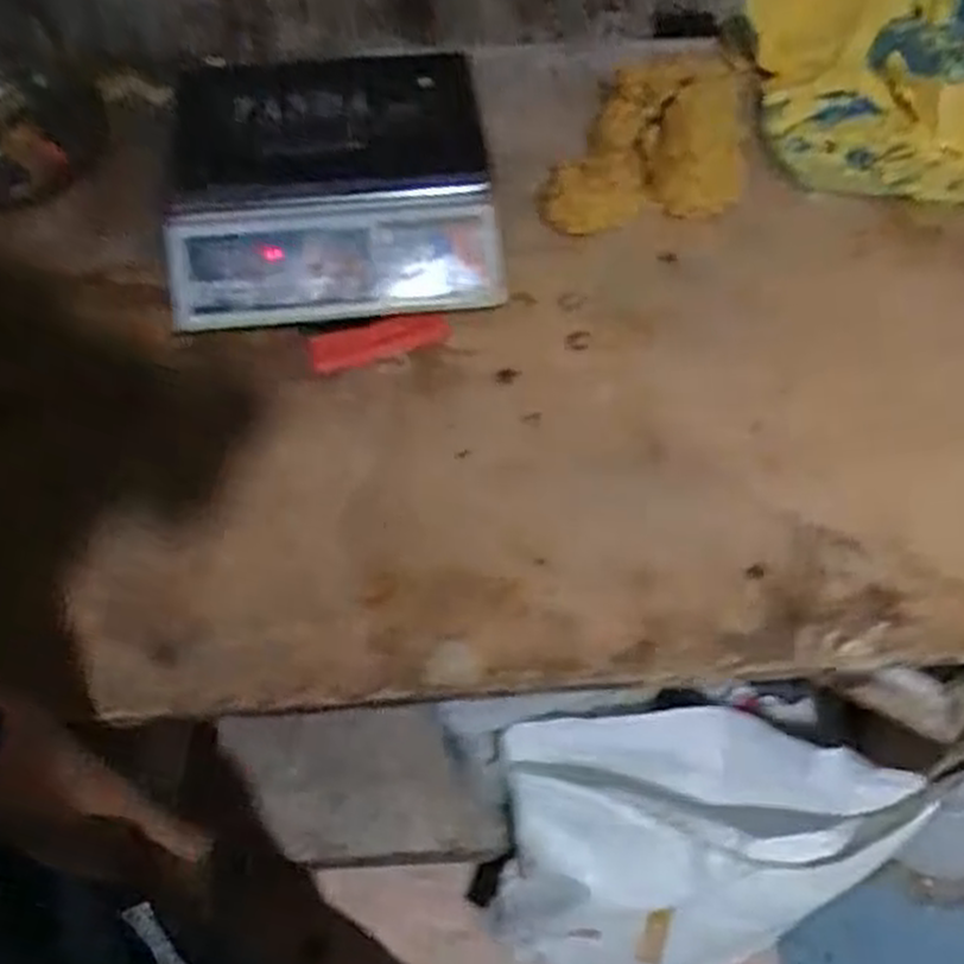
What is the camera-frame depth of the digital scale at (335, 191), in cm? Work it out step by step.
Opposite edges: (163, 226), (500, 228)
True size parallel to the image plane ≈ 35.9 cm
Size in pixels = sqrt((500 - 163)^2 + (228 - 226)^2) = 337 px
Focal length ≈ 940 px
Depth = focal length * true size / size in pixels = 940 * 35.9 / 337 = 100.1 cm
